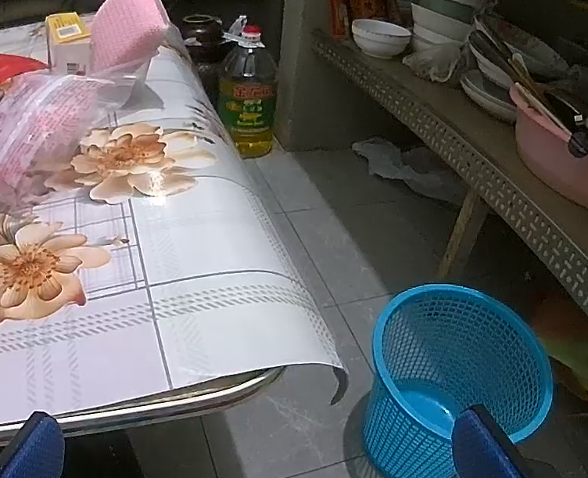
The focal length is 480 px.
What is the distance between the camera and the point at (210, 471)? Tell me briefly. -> The camera is 24.3 inches from the point at (210, 471).
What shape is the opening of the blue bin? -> Round
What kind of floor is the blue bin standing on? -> It is standing on a gray tiled floor.
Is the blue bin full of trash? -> No, it looks empty.
